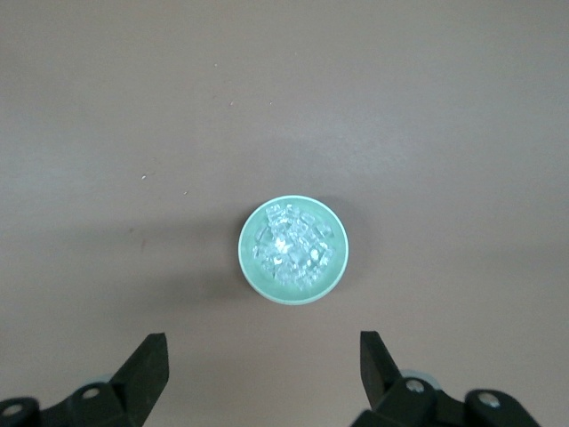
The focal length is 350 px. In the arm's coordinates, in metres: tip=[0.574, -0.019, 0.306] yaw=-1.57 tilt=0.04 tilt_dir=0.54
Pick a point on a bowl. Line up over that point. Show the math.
Bowl: pixel (293, 253)
Where the gripper would land: (281, 243)
Offset right in the picture ≈ 0.017 m
Offset up in the picture ≈ -0.012 m
Picture right, in the arm's axes = (cos(yaw), sin(yaw)) = (cos(-1.57), sin(-1.57)) = (0.001, -1.000)
Picture up, in the arm's axes = (-sin(yaw), cos(yaw)) = (1.000, 0.001)
Move = offset right · picture right + offset up · picture up = 0.017 · (0.001, -1.000) + (-0.012) · (1.000, 0.001) = (-0.012, -0.017) m
New position = tip + move = (0.574, -0.019) + (-0.012, -0.017) = (0.562, -0.036) m
Distance to move = √((-0.012)² + (-0.017)²) = 0.021 m
Lined up before moving (within 0.02 m)? 0.021 ≥ 0.02, so no
